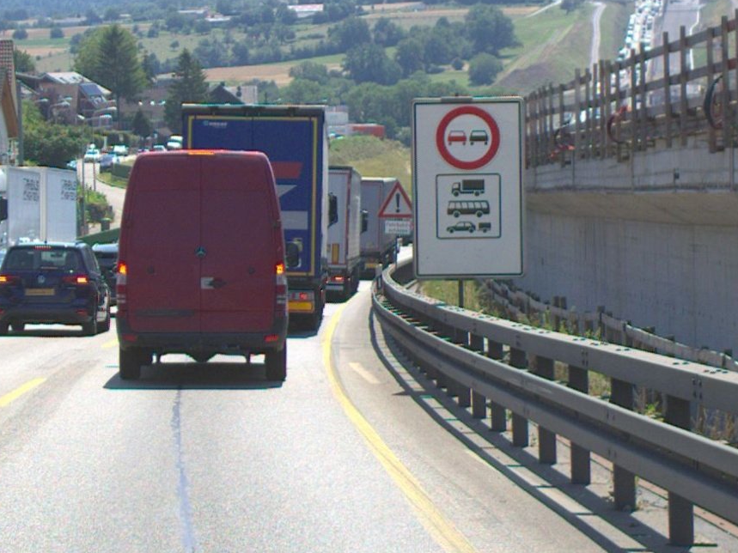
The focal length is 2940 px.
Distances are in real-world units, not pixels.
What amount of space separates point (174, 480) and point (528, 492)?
2320mm

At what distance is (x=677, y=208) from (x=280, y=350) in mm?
19418

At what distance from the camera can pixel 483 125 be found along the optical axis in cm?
3292

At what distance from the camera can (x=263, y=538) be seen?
50.9ft

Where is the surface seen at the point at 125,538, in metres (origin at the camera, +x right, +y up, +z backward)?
(-1.28, -1.37, -15.36)

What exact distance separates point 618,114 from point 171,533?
38959 millimetres

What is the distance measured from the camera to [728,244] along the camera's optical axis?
48.8 meters

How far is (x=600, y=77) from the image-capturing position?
56.6 metres

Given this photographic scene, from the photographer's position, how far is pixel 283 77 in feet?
172

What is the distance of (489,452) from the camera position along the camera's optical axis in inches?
877

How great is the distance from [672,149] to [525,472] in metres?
27.6

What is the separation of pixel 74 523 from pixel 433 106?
1696 cm

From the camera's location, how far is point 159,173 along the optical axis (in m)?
32.9

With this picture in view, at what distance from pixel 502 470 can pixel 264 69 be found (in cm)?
3272

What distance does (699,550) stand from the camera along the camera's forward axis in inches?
605

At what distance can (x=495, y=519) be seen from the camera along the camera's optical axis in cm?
1686

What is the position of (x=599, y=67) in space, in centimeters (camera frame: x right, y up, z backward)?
(439, 396, -5658)

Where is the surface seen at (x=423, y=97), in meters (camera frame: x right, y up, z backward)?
(0.61, 1.98, -32.94)
